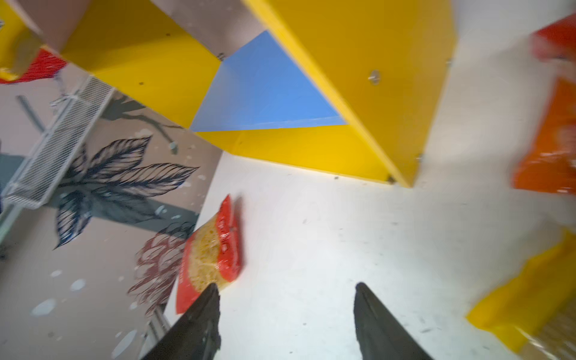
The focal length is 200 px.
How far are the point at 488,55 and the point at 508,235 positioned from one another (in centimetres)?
19.5

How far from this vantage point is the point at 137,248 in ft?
1.91

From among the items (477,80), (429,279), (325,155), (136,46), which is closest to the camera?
(429,279)

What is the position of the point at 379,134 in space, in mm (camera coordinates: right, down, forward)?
(81, -35, 176)

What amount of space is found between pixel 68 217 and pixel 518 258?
0.79m

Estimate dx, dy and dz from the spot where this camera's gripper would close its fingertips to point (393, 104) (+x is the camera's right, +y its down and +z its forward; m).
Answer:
(0.098, -0.112, 0.089)

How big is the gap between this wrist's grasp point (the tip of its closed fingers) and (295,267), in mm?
232

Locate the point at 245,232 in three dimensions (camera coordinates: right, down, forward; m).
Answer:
(-0.089, 0.112, 0.436)

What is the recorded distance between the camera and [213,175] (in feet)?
2.44

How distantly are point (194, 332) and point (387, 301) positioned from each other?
0.703 feet

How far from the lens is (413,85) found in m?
0.20

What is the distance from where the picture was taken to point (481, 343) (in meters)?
0.16

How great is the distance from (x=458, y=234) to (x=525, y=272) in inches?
1.83

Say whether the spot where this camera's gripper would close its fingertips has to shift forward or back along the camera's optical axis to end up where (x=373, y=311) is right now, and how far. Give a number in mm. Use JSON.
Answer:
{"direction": "back", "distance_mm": 20}

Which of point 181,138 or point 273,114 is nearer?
point 273,114

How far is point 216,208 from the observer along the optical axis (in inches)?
22.63

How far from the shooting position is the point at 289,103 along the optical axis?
0.22 metres

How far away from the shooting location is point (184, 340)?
63 millimetres

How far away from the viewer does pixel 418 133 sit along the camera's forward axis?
229 mm

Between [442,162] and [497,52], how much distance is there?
135 mm

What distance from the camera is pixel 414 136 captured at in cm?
22.3

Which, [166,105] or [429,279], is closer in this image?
[429,279]

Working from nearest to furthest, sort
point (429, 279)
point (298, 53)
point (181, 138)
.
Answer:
point (298, 53)
point (429, 279)
point (181, 138)

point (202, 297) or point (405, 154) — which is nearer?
point (202, 297)

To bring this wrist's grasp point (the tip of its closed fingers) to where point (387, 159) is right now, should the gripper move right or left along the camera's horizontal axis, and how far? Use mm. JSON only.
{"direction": "right", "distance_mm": 98}

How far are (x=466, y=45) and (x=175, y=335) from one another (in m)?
0.39

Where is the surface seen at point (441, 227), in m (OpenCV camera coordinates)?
(0.158, 0.048, 0.206)
